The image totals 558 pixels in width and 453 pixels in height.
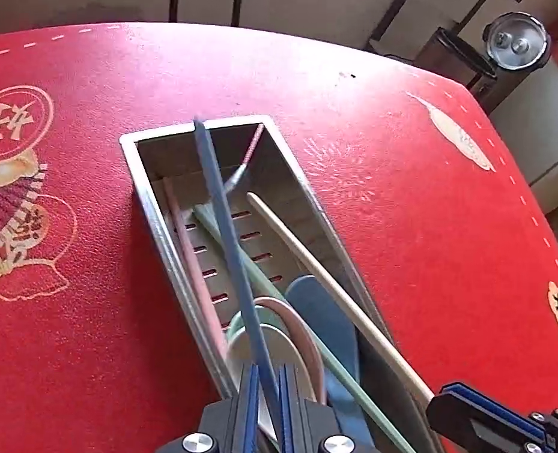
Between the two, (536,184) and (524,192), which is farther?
(536,184)

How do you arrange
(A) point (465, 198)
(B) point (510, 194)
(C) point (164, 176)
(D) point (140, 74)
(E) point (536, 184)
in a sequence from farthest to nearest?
(E) point (536, 184) → (B) point (510, 194) → (A) point (465, 198) → (D) point (140, 74) → (C) point (164, 176)

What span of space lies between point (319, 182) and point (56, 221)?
0.187 metres

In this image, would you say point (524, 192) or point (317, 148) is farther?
point (524, 192)

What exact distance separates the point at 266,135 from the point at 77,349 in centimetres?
16.8

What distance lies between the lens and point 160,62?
29.4cm

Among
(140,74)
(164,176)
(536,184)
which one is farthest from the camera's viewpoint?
(536,184)

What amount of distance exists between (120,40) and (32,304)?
257 millimetres

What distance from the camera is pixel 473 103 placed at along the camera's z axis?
51.0cm

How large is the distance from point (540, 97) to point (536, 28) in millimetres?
475

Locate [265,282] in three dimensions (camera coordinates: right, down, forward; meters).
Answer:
(-0.008, 0.032, 0.210)

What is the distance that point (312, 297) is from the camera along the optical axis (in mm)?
200

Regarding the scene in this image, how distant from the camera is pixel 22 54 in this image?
251 mm

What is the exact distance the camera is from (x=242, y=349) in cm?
16.1

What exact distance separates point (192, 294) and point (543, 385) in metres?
0.341

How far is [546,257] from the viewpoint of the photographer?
0.378 metres

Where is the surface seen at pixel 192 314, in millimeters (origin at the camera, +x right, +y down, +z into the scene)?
(-37, 37, 152)

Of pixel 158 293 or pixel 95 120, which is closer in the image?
pixel 158 293

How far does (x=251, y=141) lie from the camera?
0.242 metres

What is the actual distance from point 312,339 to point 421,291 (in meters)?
0.129

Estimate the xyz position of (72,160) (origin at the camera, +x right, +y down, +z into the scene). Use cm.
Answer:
(-13.5, -4.8, 21.6)

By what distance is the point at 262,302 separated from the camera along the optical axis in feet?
0.581

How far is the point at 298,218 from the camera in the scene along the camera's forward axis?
0.223 meters
